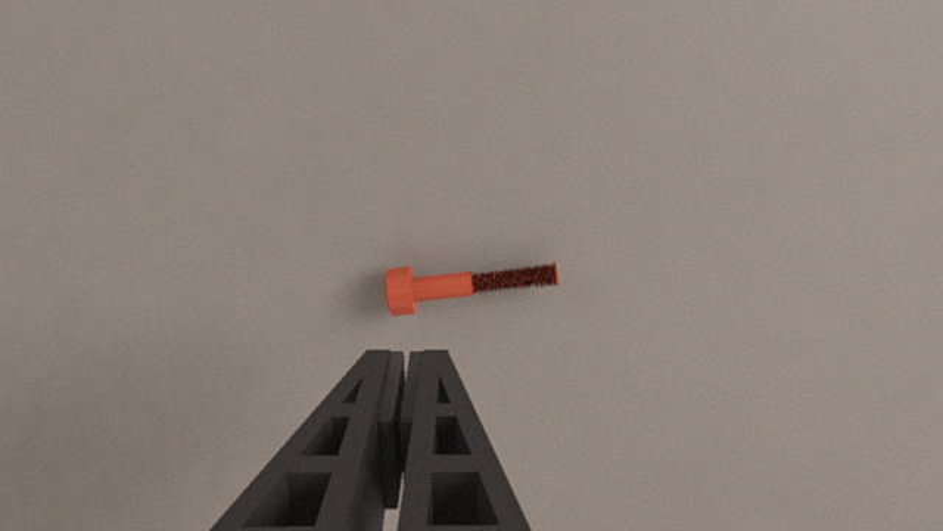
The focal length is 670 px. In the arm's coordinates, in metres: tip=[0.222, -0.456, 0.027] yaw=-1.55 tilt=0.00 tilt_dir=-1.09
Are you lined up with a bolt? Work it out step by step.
Bolt: pixel (457, 285)
Spot straight below the gripper: (422, 285)
Gap right in the picture ~ 0.008 m
Gap up in the picture ~ 0.000 m
Picture right, in the arm's axes = (cos(yaw), sin(yaw)) = (cos(-1.55), sin(-1.55)) = (0.021, -1.000)
Picture up, in the arm's axes = (-sin(yaw), cos(yaw)) = (1.000, 0.021)
Move = gap right * picture right + gap up * picture up = 0.008 * (0.021, -1.000) + 0.000 * (1.000, 0.021) = (0.000, -0.008) m
Goal = tip + move = (0.222, -0.456) + (0.000, -0.008) = (0.222, -0.464) m
Distance to move = sqrt(0.000**2 + (-0.008)**2) = 0.008 m
Lined up (within 0.02 m)? 0.008 < 0.02, so yes
